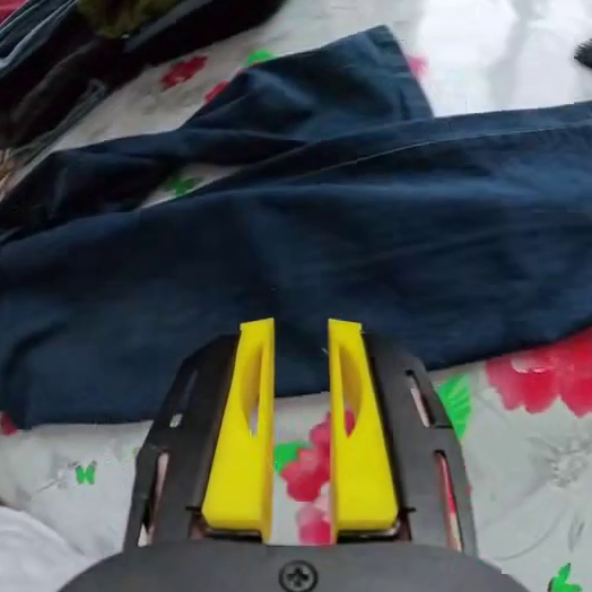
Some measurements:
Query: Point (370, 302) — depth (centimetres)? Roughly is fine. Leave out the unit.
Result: 22
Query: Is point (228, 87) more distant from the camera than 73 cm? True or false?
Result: False.
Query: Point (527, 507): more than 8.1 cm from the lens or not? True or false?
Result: True.
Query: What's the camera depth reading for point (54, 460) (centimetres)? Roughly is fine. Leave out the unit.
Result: 27
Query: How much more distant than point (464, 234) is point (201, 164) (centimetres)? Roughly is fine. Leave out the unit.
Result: 10
